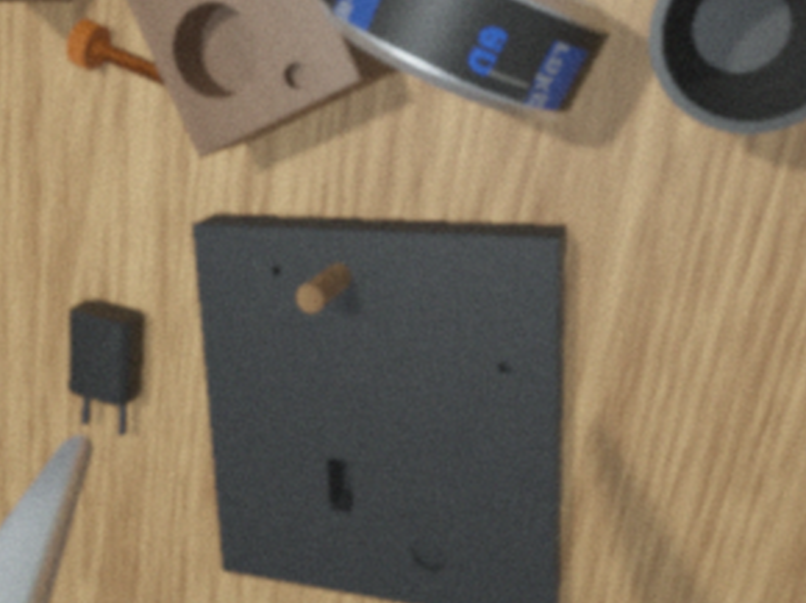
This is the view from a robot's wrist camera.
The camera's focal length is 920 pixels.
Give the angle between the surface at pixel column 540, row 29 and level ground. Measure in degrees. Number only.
41
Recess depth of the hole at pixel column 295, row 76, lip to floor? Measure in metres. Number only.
0.007
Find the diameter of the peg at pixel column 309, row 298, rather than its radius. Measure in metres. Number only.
0.010
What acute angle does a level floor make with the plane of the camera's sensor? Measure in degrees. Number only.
24
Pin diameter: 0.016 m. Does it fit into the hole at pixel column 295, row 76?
no
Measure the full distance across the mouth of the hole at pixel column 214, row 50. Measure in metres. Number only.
0.032
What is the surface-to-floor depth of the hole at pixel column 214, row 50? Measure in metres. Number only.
0.020
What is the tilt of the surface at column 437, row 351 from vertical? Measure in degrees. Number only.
90
